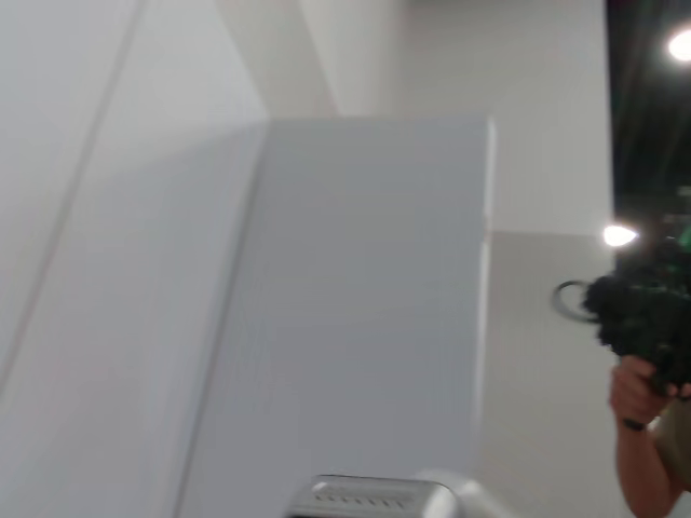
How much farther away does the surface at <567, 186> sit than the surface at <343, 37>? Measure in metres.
0.36m
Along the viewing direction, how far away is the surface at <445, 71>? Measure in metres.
2.33m
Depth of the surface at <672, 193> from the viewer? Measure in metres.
3.92m
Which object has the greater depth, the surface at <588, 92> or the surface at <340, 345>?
The surface at <588, 92>
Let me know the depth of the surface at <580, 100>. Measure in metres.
2.15m
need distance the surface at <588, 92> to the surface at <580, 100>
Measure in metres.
0.04m
